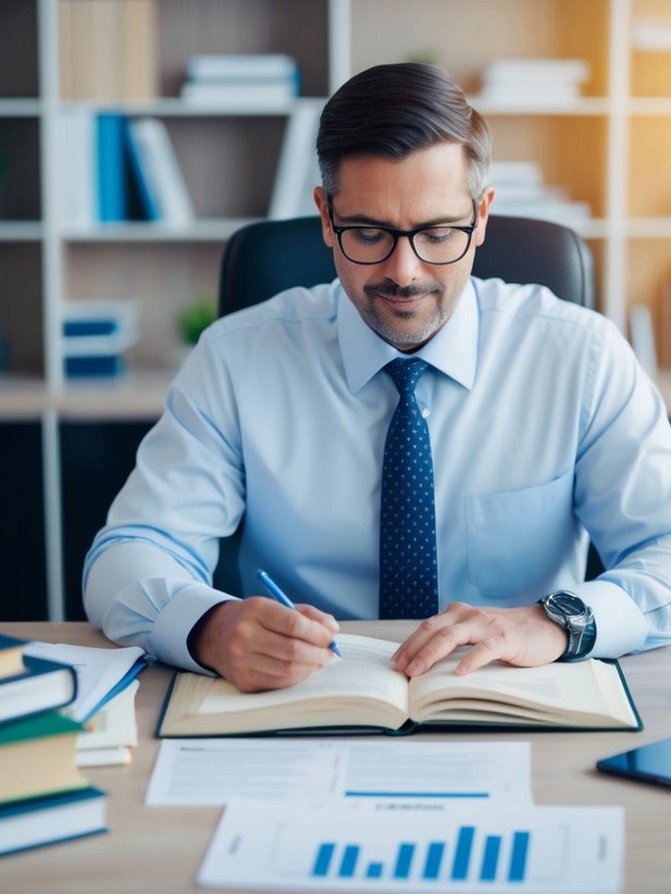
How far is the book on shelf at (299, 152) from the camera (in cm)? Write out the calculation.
Edge pixels: (306, 100), (290, 218)
Actual span: about 28.0 cm
Apparent span = sqrt((306 - 290)^2 + (218 - 100)^2) = 119 px
Focal length: about 1360 px
Distance from the camera = focal length * actual span / apparent span = 1360 * 28.0 / 119 = 320.0 cm
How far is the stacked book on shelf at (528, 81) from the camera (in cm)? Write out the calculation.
Edge pixels: (481, 80), (586, 80)
Actual span: about 24.7 cm
Apparent span = 586 - 481 = 105 px
Distance from the camera = focal length * actual span / apparent span = 1360 * 24.7 / 105 = 319.9 cm
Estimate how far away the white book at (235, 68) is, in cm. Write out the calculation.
Edge pixels: (186, 69), (297, 69)
Actual span: about 26.3 cm
Apparent span = 297 - 186 = 111 px
Distance from the camera = focal length * actual span / apparent span = 1360 * 26.3 / 111 = 322.2 cm
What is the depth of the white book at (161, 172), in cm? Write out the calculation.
Edge pixels: (138, 117), (175, 226)
Actual span: about 27.3 cm
Apparent span = sqrt((175 - 138)^2 + (226 - 117)^2) = 115 px
Distance from the camera = focal length * actual span / apparent span = 1360 * 27.3 / 115 = 322.9 cm
